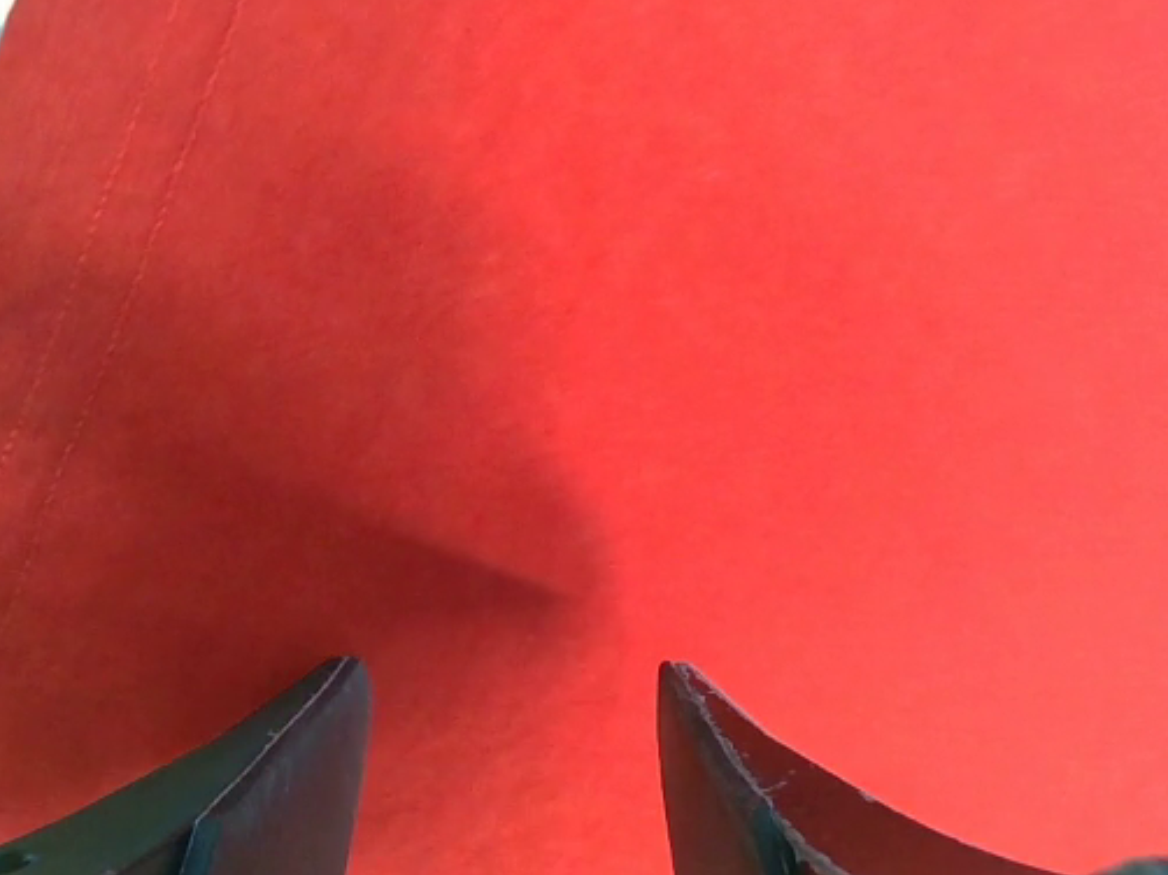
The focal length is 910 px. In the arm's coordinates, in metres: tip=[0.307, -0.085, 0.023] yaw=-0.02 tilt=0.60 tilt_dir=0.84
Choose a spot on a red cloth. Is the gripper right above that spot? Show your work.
Red cloth: pixel (515, 333)
Going straight down, the gripper lands at: (479, 638)
Gap right in the image ≈ 0.008 m
Gap up in the image ≈ 0.053 m
Image right, in the arm's axes = (cos(yaw), sin(yaw)) = (cos(-0.02), sin(-0.02)) = (1.000, -0.020)
Image up, in the arm's axes = (-sin(yaw), cos(yaw)) = (0.020, 1.000)
Move = gap right · image right + gap up · image up = 0.008 · (1.000, -0.020) + 0.053 · (0.020, 1.000) = (0.009, 0.053) m
New position = tip + move = (0.307, -0.085) + (0.009, 0.053) = (0.316, -0.032) m
Distance to move = √(0.009² + 0.053²) = 0.054 m
Lined up (within 0.02 m)? 0.054 ≥ 0.02, so no
